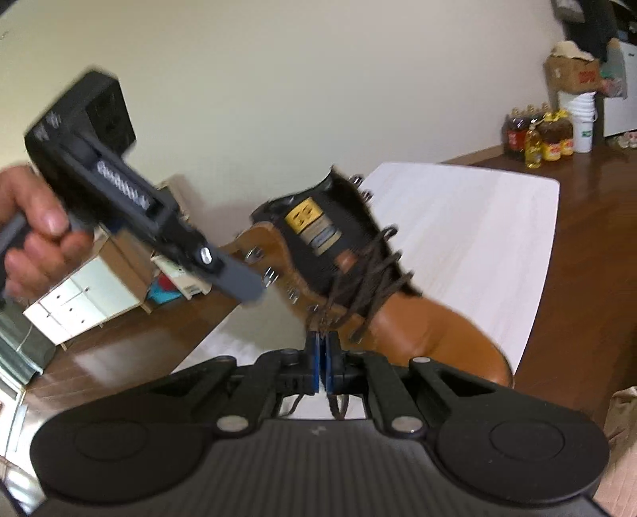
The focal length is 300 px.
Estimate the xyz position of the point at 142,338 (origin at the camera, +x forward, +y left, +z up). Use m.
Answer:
(1.622, 1.135, -0.436)

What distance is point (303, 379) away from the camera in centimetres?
9.3

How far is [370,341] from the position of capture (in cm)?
24.2

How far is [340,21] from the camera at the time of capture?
44.74 inches

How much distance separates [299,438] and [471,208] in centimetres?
48.6

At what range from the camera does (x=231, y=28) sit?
1078mm

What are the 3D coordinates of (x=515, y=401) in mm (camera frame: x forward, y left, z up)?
(52, -45, -30)

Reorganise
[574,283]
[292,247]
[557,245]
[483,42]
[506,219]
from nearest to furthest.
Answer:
[292,247] → [506,219] → [574,283] → [557,245] → [483,42]

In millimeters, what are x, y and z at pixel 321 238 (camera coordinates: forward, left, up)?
(250, -1, 27)

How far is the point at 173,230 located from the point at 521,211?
0.481 m

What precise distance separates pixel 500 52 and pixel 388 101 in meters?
0.937

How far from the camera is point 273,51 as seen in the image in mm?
1206

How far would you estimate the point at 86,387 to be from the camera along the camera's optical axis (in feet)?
4.760

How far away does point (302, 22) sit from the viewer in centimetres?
112.0

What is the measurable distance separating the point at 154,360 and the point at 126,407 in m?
1.730

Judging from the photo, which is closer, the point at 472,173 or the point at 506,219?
the point at 506,219

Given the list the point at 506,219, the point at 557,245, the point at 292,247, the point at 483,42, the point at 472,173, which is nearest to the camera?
the point at 292,247

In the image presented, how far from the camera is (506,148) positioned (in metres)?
1.732

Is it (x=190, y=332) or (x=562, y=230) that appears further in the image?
(x=190, y=332)

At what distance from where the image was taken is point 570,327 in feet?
2.580

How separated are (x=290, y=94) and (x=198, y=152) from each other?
60.8cm

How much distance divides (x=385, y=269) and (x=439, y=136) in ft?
5.830

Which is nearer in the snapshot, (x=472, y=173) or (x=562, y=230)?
(x=472, y=173)
